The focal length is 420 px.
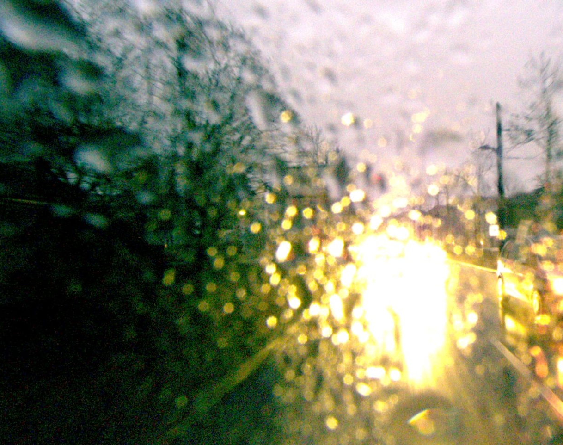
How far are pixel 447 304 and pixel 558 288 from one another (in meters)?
3.62

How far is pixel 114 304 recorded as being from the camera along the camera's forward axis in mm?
7758

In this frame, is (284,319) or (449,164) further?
(449,164)

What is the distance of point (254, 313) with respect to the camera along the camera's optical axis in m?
8.91

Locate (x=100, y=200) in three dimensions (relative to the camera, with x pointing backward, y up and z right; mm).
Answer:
(-19320, 808, -6715)

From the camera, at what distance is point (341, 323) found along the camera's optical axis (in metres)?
8.73

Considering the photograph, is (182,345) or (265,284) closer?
(182,345)

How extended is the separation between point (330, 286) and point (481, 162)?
16.5m

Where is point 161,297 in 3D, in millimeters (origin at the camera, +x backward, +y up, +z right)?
(-9326, -1498, -2244)

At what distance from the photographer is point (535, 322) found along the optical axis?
280 inches

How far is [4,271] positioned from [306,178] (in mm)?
15201

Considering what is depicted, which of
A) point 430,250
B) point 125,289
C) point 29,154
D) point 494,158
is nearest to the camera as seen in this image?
point 29,154

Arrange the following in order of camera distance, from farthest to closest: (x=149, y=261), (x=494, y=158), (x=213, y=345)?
(x=494, y=158), (x=149, y=261), (x=213, y=345)

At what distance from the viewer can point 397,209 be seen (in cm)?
1610

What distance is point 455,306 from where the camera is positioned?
972 centimetres

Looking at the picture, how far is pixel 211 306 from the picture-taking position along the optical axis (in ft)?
31.4

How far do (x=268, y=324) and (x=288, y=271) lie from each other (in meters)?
14.6

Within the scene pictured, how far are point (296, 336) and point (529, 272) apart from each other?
185 inches

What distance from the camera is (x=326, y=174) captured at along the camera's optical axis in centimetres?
2048

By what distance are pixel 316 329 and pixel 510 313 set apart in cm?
397

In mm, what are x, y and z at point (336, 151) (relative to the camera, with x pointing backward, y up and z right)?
(-38331, 6381, 5144)

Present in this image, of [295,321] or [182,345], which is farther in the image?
[295,321]

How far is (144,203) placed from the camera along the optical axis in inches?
2044
